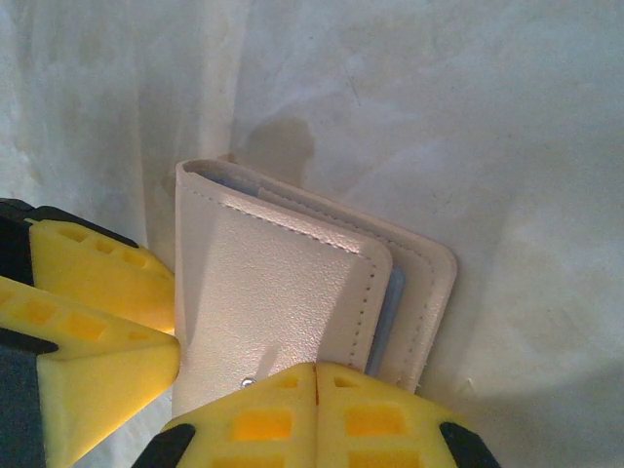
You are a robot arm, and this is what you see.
| 3D distance between the surface at <573, 359> and the surface at <604, 84> | 48 mm |
| the surface at <573, 359> depth | 70 mm |
| the surface at <148, 254> depth (from camera) | 159 mm |
| 3D distance between the surface at <120, 94> and the surface at <197, 92> | 52 mm |
| measured depth of the surface at <159, 239> | 157 mm |
